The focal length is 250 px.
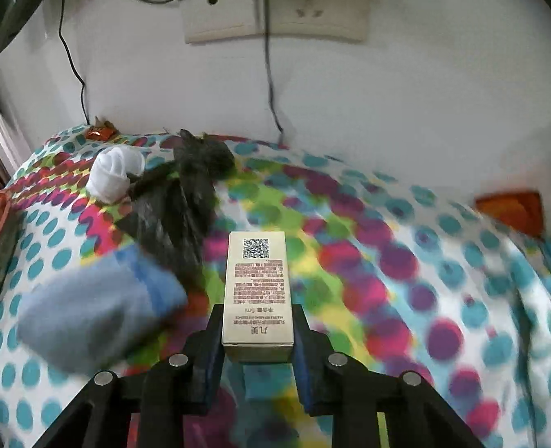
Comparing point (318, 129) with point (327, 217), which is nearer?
point (327, 217)

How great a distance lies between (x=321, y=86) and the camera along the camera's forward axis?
19.0 cm

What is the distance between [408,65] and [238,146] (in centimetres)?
17.9

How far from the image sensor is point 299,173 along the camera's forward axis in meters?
0.214

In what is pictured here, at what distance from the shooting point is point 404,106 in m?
0.170

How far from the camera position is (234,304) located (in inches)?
3.92

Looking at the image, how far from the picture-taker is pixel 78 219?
7.47 inches

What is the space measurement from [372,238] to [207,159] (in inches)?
5.15

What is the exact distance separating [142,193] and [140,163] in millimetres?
87

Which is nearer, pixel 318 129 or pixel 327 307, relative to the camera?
pixel 327 307

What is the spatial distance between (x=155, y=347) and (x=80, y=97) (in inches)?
17.94

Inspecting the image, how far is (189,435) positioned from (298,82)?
10.08 inches

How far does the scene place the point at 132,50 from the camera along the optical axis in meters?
0.219

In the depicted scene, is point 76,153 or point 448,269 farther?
point 76,153

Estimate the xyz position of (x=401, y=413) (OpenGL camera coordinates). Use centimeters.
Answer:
(4.0, -5.6, -5.4)

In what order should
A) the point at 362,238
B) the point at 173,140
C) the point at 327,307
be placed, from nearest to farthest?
1. the point at 327,307
2. the point at 362,238
3. the point at 173,140

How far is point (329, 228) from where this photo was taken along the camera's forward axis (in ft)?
0.554

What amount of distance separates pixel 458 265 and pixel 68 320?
0.231 meters

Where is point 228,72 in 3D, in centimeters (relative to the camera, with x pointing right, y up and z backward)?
(-4.2, 14.9, -21.1)

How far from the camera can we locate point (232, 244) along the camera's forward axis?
121 mm

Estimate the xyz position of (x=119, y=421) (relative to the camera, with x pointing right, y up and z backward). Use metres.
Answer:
(-0.046, -0.059, -0.047)

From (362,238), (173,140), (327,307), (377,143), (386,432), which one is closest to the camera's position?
(386,432)

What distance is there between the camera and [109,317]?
0.093 meters
